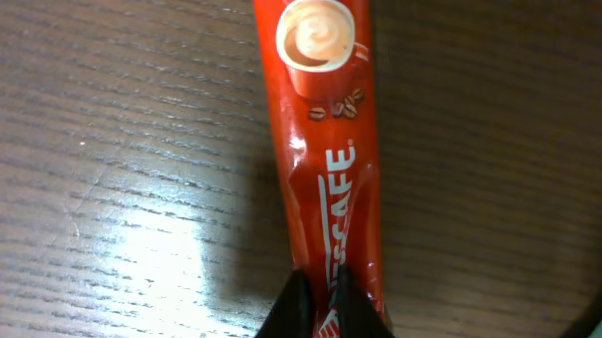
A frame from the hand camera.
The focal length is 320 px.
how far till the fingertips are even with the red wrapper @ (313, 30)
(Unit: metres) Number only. 0.010
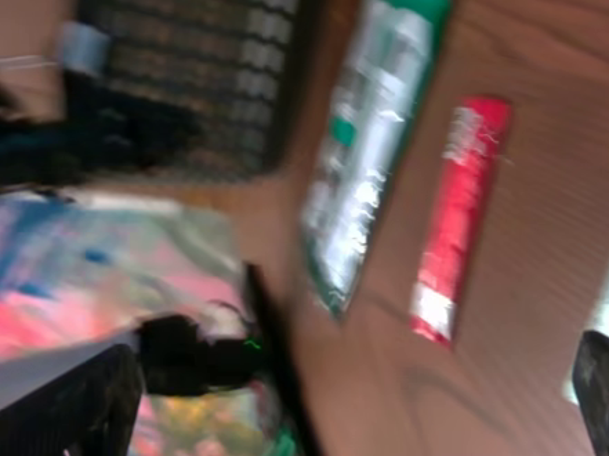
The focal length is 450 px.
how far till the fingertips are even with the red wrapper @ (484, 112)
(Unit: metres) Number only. 0.194
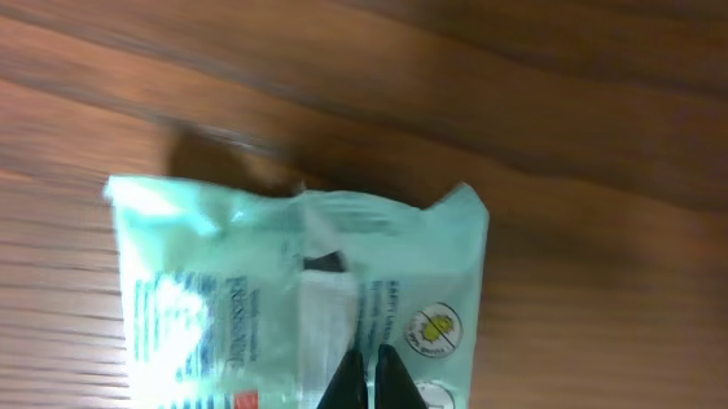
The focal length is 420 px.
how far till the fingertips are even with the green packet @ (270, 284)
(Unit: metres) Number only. 0.013
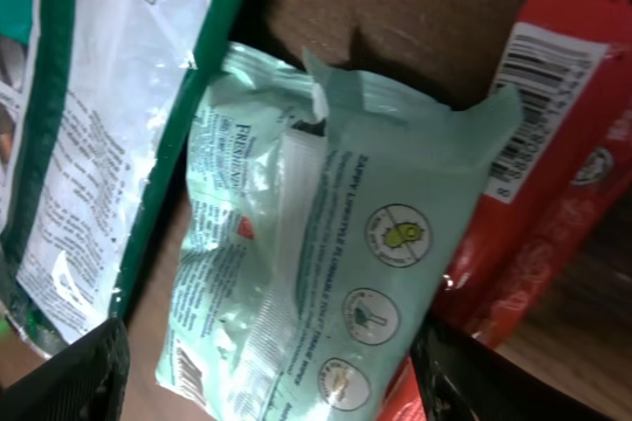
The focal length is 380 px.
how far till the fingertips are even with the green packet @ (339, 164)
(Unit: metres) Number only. 0.007
